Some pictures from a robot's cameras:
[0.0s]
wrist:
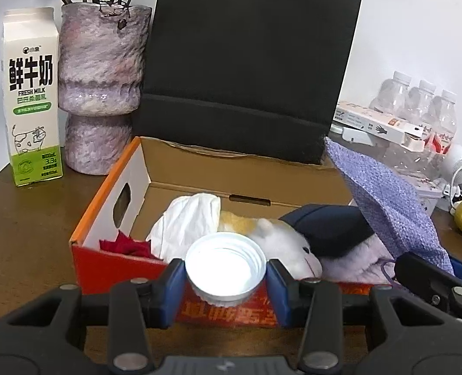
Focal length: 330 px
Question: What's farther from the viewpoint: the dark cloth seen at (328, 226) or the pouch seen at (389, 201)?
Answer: the dark cloth

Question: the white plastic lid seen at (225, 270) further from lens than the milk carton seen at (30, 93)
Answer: nope

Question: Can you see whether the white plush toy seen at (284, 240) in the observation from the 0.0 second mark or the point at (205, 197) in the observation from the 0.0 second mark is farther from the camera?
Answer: the point at (205, 197) in the observation from the 0.0 second mark

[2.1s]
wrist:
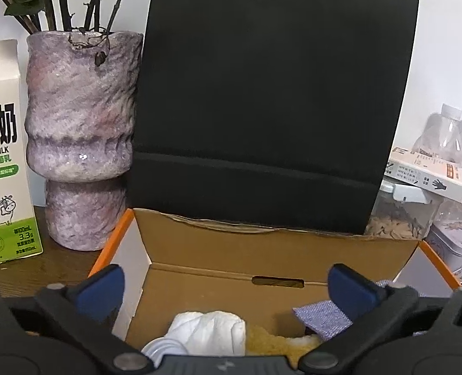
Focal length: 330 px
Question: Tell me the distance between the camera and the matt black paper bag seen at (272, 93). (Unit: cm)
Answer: approximately 28.3 centimeters

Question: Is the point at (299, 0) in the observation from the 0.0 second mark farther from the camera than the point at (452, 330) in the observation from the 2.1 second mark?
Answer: yep

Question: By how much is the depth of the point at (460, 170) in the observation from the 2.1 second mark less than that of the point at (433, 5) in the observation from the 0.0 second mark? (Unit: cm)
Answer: 10.0 centimeters

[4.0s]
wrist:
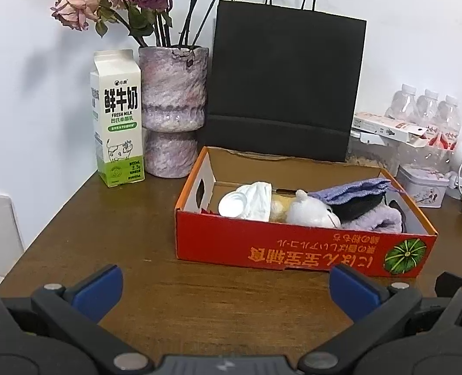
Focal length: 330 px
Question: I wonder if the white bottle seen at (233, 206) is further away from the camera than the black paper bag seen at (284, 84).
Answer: nope

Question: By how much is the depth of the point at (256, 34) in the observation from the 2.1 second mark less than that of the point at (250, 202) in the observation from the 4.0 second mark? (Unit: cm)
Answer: 16.2 centimeters

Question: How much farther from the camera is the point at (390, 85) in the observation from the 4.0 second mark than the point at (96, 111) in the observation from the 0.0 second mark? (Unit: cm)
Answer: 23.2 centimeters

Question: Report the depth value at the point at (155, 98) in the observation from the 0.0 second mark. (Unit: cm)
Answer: approximately 39.6 centimeters

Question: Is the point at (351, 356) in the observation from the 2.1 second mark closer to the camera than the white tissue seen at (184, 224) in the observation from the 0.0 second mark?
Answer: yep

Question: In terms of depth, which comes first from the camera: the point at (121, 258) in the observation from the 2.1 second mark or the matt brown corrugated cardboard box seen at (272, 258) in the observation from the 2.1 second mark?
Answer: the point at (121, 258) in the observation from the 2.1 second mark

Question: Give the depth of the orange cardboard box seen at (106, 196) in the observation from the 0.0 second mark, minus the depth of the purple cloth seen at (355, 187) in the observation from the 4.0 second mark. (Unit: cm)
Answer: -8.6 centimeters

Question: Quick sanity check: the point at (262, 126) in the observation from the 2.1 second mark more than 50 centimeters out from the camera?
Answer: nope

